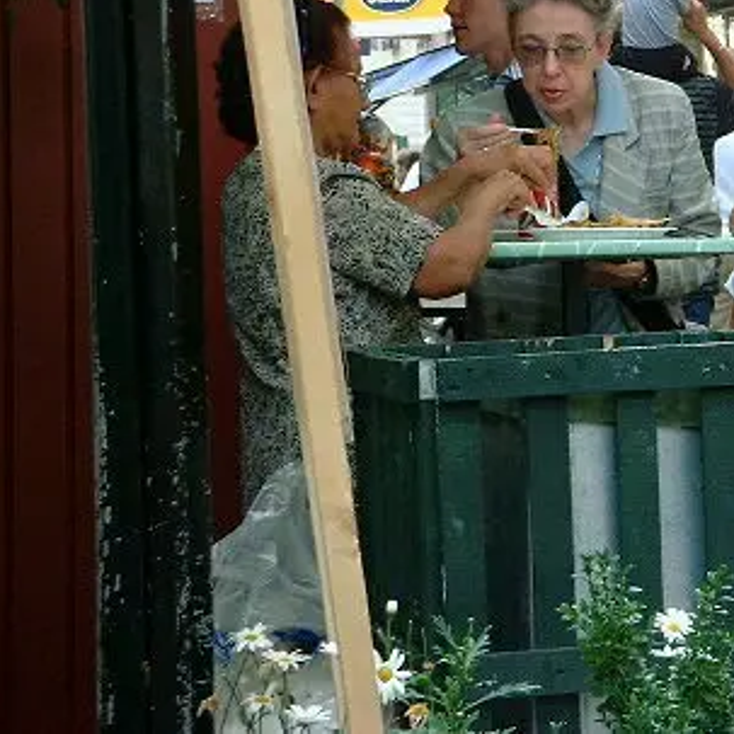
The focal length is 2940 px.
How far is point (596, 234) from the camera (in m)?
5.641
